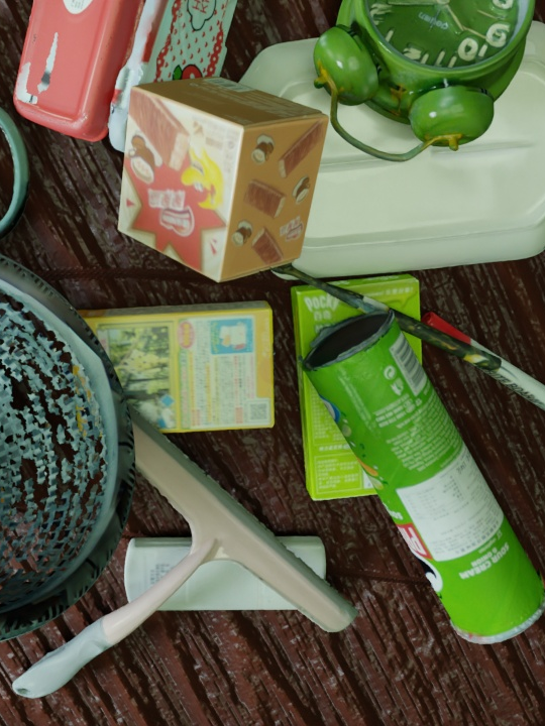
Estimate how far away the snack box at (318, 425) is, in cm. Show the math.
Endpoints: (353, 280), (371, 495)
True span: about 15.4 cm
Span in pixels = sqrt((371 - 353)^2 + (495 - 280)^2) = 216 px
Focal length: about 930 px
Distance from the camera = focal length * true span / span in pixels = 930 * 15.4 / 216 = 66.3 cm
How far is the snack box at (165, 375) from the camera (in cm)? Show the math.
Endpoints: (86, 322), (273, 312)
True span: about 13.1 cm
Span in pixels = sqrt((273 - 86)^2 + (322 - 312)^2) = 187 px
Distance from the camera = focal length * true span / span in pixels = 930 * 13.1 / 187 = 65.1 cm
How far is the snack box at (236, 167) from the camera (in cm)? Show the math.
Endpoints: (122, 179), (316, 179)
True span: about 11.9 cm
Span in pixels = 316 - 122 = 194 px
Distance from the camera = focal length * true span / span in pixels = 930 * 11.9 / 194 = 57.0 cm
